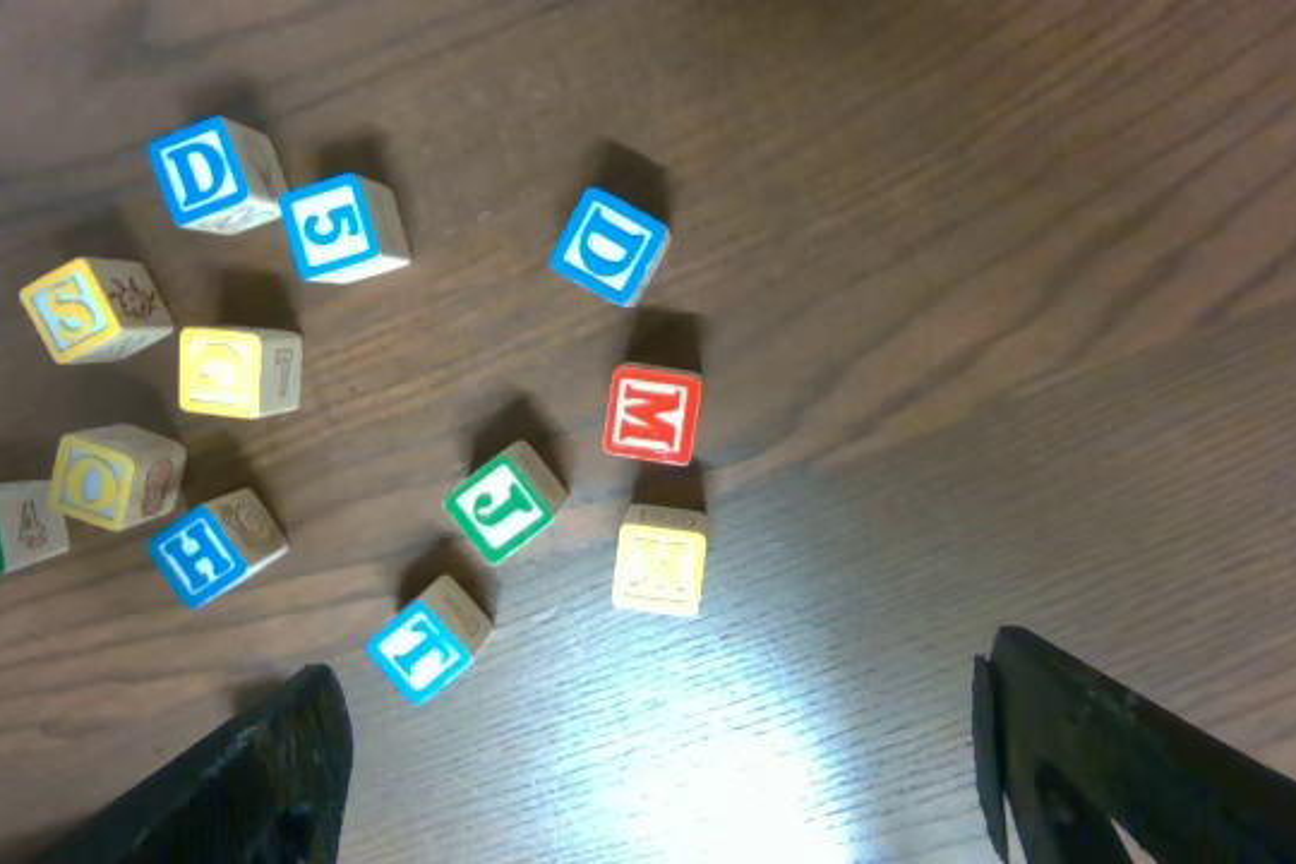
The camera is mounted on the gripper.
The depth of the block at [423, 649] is 11 inches.
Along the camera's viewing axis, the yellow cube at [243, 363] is 11 inches out.
